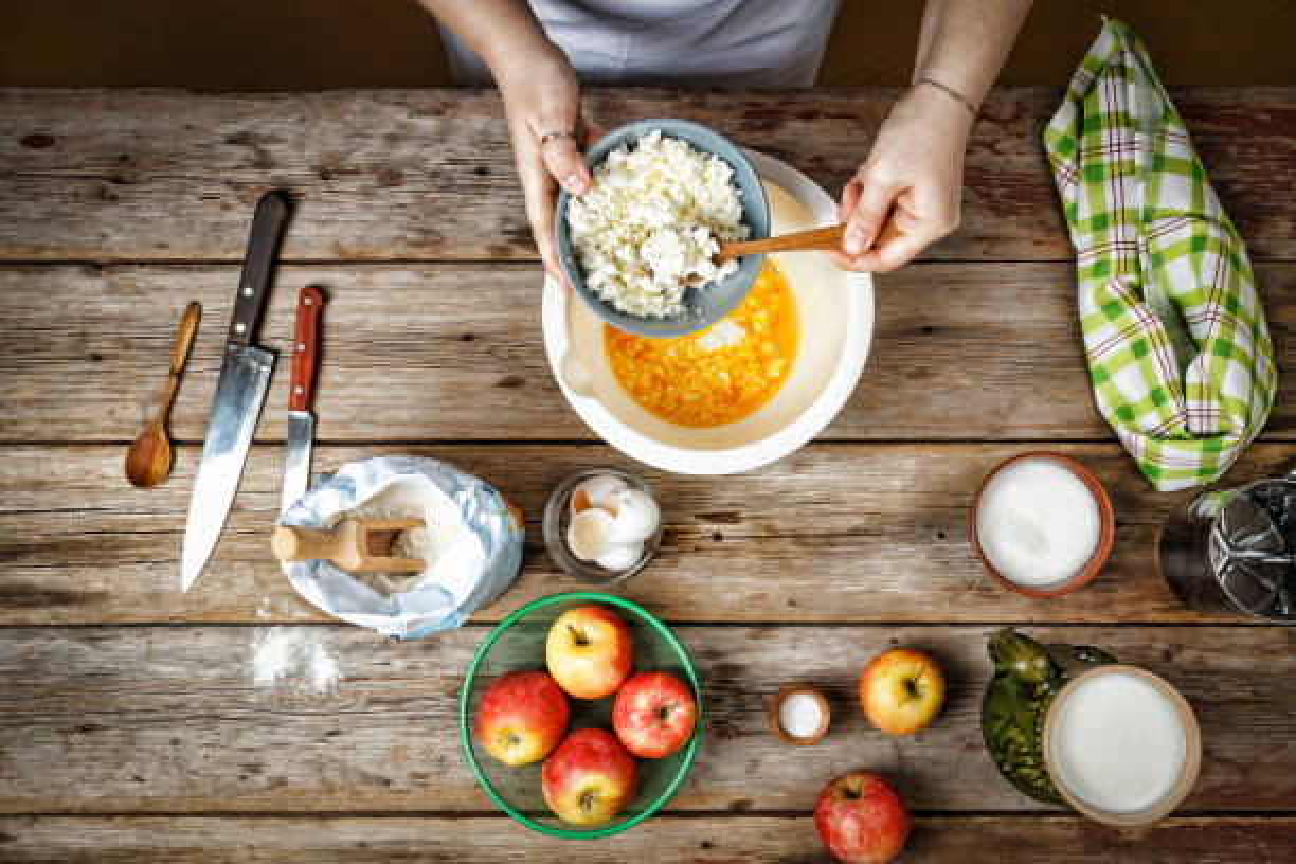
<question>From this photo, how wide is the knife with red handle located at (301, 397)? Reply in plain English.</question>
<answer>The span of the knife with red handle located at (301, 397) from edge to edge is 20 mm.</answer>
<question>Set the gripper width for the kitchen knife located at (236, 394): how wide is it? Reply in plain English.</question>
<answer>The true width of the kitchen knife located at (236, 394) is 37 mm.</answer>
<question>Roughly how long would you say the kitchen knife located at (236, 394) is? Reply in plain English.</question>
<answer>End to end, the kitchen knife located at (236, 394) spans about 351 mm.</answer>
